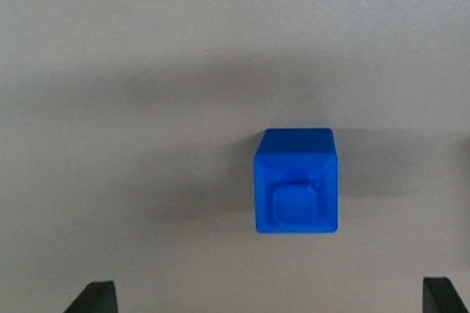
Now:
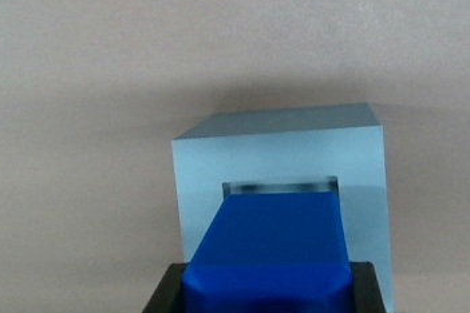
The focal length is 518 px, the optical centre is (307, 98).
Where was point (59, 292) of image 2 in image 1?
[353, 286]
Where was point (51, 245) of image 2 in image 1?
[348, 246]
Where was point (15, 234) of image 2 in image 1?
[315, 239]
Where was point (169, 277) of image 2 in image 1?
on the gripper
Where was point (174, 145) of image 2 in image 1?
out of view
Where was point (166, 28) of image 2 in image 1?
[455, 54]
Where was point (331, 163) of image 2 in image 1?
out of view
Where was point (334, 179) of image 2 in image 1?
out of view
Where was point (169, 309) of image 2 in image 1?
on the gripper
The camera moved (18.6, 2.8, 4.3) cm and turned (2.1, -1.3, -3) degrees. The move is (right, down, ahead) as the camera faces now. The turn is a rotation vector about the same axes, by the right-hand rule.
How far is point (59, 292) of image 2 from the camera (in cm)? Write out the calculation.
In image 1: (353, 286)
Lens distortion: small
Without the rotation = (353, 286) rotated by (-2.1, 1.3, 3) degrees = (355, 311)
Shift in x = 355 - 59 = 296 px
Pixels from centre = 355 - 307 = 48 px
Depth = (focal length * move right - pixels from centre * move ahead) / shift = (518 * 18.6 - 48 * 4.3) / 296 = (9634.8 - 206.4) / 296 = 9428.4 / 296 = 31.9 cm
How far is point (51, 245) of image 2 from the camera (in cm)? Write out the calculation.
In image 1: (348, 246)
Lens distortion: small
Without the rotation = (348, 246) rotated by (-2.1, 1.3, 3) degrees = (352, 269)
Shift in x = 352 - 51 = 301 px
Pixels from centre = 352 - 307 = 45 px
Depth = (focal length * move right - pixels from centre * move ahead) / shift = (518 * 18.6 - 45 * 4.3) / 301 = (9634.8 - 193.5) / 301 = 9441.3 / 301 = 31.4 cm
